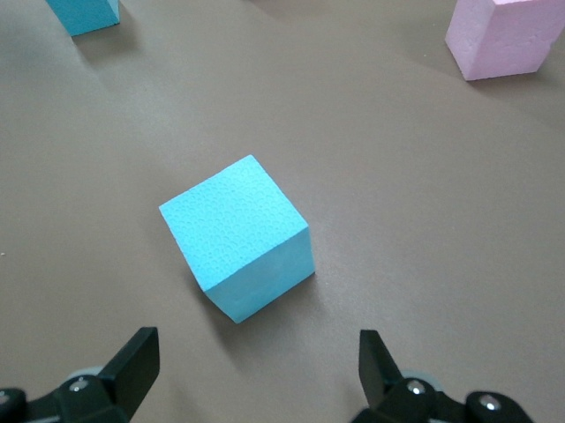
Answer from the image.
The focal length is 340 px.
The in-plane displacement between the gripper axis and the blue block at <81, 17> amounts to 21.8 centimeters to the left and 25.5 centimeters up.
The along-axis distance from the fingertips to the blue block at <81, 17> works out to 25.4 centimeters.
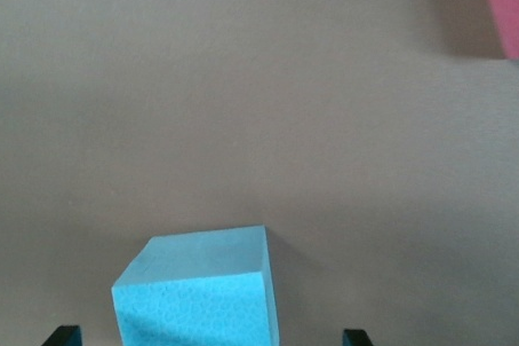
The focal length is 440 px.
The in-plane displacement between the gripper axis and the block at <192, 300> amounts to 0.9 centimeters to the left and 1.4 centimeters up.
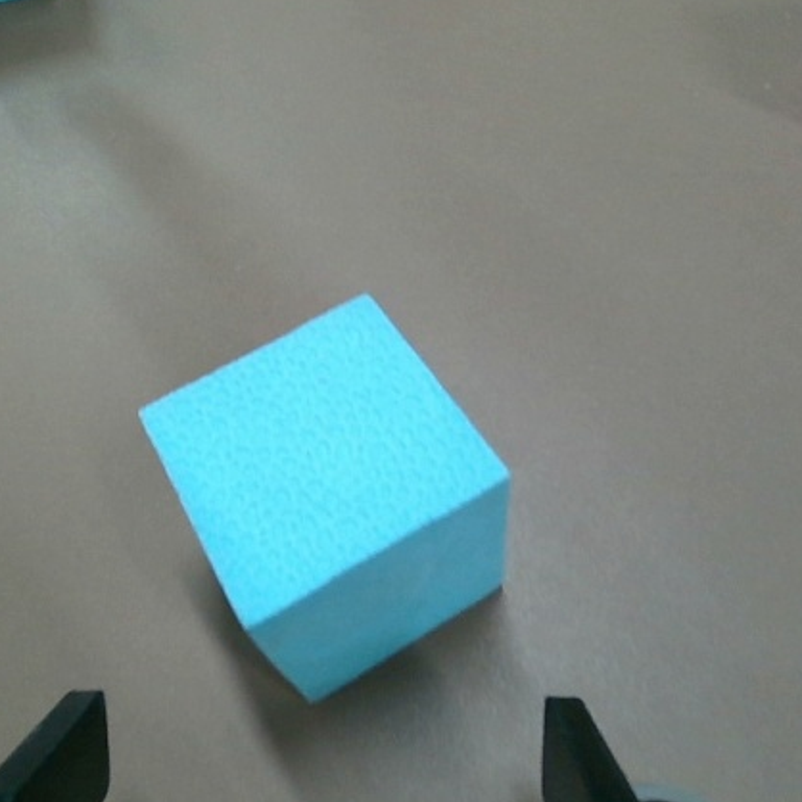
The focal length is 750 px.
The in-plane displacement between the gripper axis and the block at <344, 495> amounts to 0.4 centimeters to the right and 5.1 centimeters up.
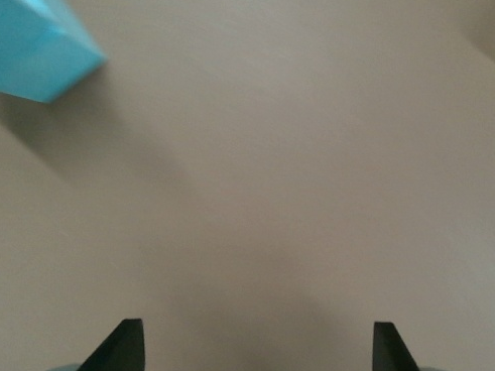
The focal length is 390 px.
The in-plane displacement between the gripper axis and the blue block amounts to 15.2 centimeters to the left and 13.7 centimeters up.
